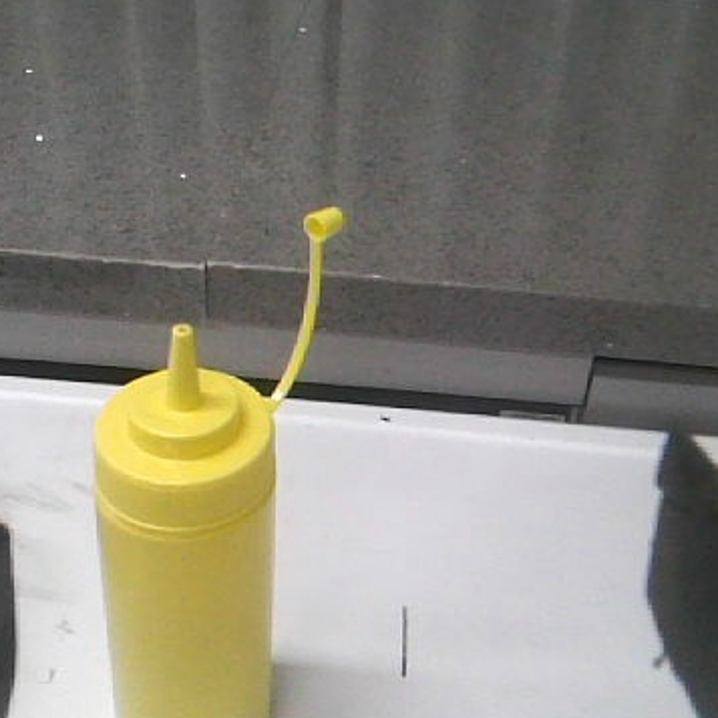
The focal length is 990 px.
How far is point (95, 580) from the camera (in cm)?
47.9
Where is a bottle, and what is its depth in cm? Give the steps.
Pixel: (186, 433)
Endpoints: (96, 472), (273, 498)
Apparent span = √((273 - 96)² + (498 - 472)²) = 179 px
True span ≈ 5.9 cm
Distance = focal length · true span / apparent span = 990 · 5.9 / 179 = 32.6 cm
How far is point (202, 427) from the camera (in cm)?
31.5
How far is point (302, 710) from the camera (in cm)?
42.0
